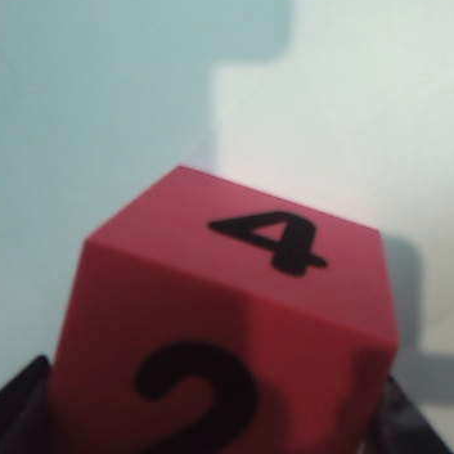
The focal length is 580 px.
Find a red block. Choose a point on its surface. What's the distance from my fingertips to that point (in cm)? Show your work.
Where the fingertips would meet: at (207, 381), depth ≈ 9.5 cm
Red block: at (232, 326), depth ≈ 8.9 cm
Forward = object depth - fingertip depth = 8.9 - 9.5 = -0.6 cm
Right of the fingertips ≈ 0.4 cm
Down from the fingertips ≈ -1.1 cm
Total distance = √(forward² + right² + down²) = √((-0.6)² + 0.4² + (-1.1)²) = 1.3 cm
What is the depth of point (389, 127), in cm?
13.0
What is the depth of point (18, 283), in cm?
14.8
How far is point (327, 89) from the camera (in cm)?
12.9
